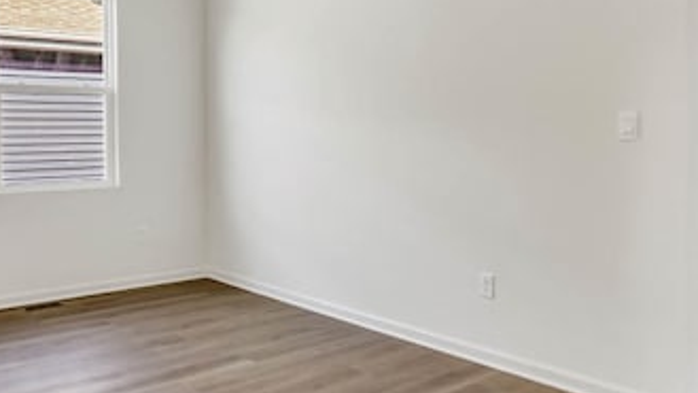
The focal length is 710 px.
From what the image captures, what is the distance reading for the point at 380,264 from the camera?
427 cm

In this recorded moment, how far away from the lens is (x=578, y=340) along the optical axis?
3.32 meters

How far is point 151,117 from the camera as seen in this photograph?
537 centimetres

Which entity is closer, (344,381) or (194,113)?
(344,381)

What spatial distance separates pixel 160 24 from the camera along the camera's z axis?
5.34 m

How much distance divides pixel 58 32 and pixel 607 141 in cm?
379

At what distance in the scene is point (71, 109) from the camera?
16.4 feet

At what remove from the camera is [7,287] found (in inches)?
188

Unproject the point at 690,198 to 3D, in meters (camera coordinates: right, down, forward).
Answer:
(1.34, 0.00, 2.86)

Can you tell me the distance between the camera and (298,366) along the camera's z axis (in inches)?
144

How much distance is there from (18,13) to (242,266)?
244cm

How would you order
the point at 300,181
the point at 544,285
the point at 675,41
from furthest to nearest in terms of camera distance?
1. the point at 300,181
2. the point at 544,285
3. the point at 675,41

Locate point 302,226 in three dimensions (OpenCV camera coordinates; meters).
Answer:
(-0.33, 0.20, 4.85)

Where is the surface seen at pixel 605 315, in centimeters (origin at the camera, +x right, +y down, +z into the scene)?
(112, 51, 320)

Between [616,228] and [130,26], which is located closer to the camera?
[616,228]

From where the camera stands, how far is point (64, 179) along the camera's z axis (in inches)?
197

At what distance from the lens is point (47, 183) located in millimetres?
4919

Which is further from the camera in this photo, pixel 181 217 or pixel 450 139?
pixel 181 217

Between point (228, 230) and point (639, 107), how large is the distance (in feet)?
11.2

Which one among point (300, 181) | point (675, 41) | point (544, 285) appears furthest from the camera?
point (300, 181)

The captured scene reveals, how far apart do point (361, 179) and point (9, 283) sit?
8.31ft

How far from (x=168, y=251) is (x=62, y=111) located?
1.37m

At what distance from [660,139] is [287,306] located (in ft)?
8.93
